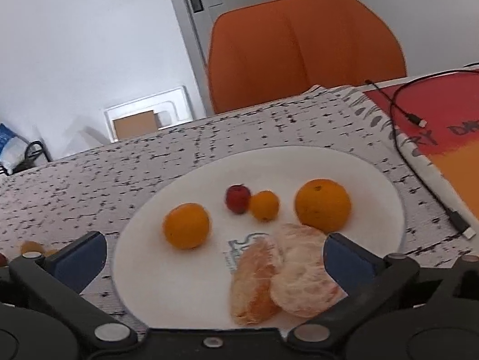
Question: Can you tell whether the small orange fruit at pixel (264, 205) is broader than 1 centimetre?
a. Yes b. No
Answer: a. Yes

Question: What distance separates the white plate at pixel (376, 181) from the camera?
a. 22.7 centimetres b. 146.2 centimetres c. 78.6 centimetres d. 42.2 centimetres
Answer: a. 22.7 centimetres

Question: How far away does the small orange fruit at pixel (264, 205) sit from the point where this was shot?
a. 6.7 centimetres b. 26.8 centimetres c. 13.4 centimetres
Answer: b. 26.8 centimetres

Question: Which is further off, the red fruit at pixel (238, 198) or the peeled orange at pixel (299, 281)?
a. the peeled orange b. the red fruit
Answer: b. the red fruit

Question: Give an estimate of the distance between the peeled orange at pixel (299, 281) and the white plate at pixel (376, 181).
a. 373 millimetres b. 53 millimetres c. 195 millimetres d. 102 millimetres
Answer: d. 102 millimetres

